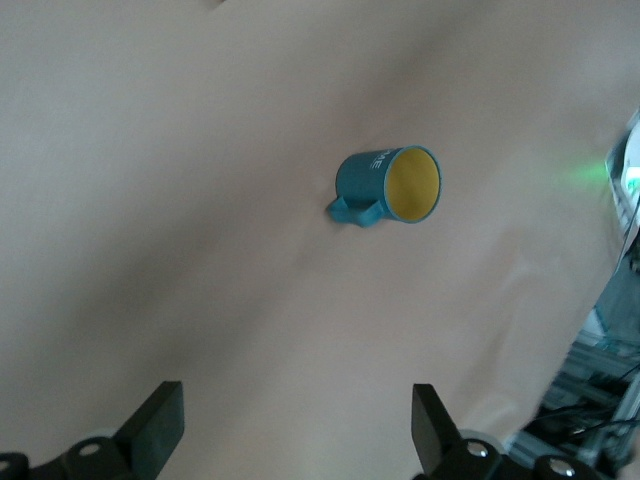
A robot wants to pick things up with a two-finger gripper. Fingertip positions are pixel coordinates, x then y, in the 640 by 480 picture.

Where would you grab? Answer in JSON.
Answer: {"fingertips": [[391, 224], [397, 142]]}

